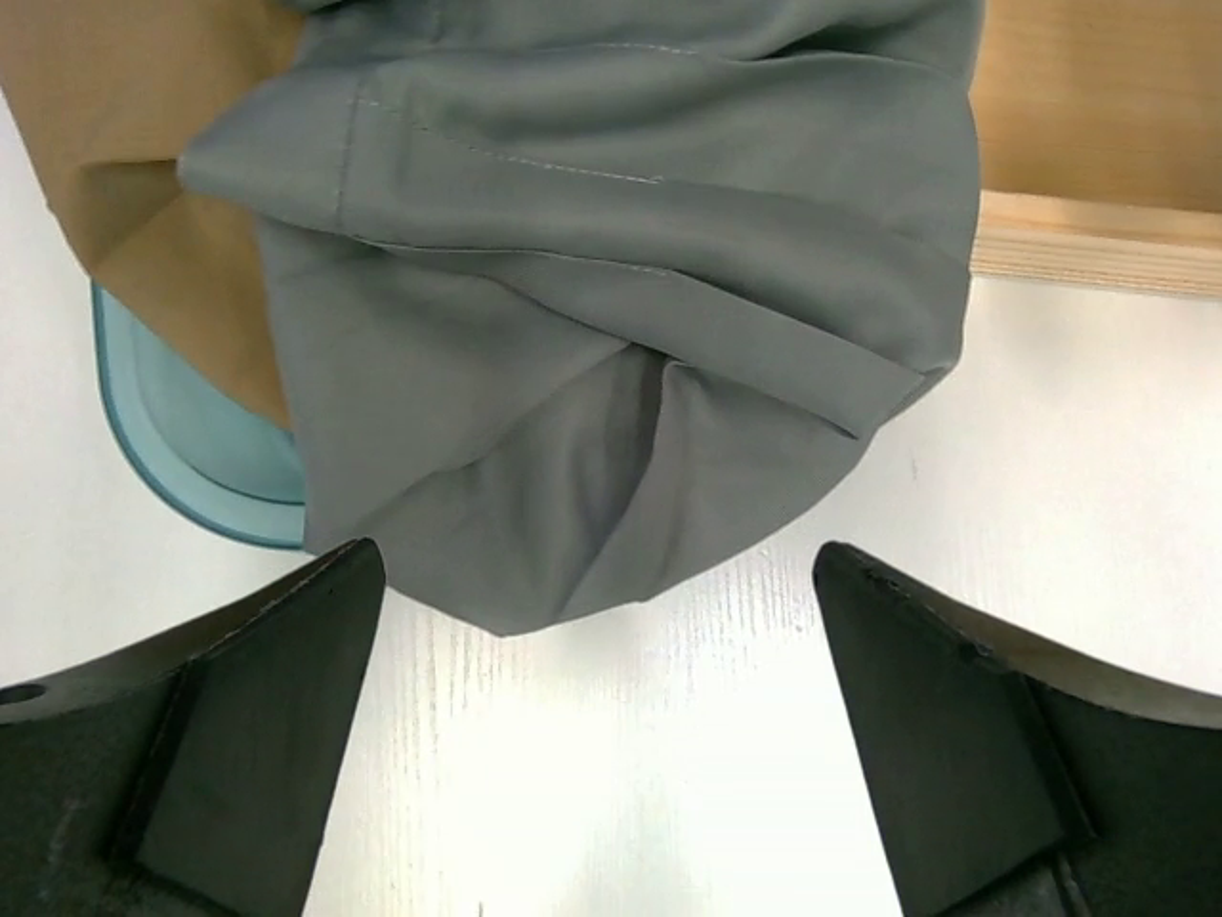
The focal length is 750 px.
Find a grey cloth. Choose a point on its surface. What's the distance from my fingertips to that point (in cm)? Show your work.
Where the fingertips would meet: pixel (604, 562), depth ≈ 14.9 cm
Grey cloth: pixel (617, 262), depth ≈ 21.8 cm
Ahead = object depth - fingertip depth = 21.8 - 14.9 = 6.9 cm
Right of the fingertips ≈ 0.3 cm
Down from the fingertips ≈ -7.9 cm
Distance = sqrt(ahead^2 + right^2 + down^2) = sqrt(6.9^2 + 0.3^2 + (-7.9)^2) = 10.5 cm
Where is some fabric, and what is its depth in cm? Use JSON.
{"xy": [107, 85], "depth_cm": 23.8}
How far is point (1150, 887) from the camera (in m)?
0.064
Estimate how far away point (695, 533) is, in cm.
25.6
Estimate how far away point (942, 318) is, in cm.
23.7
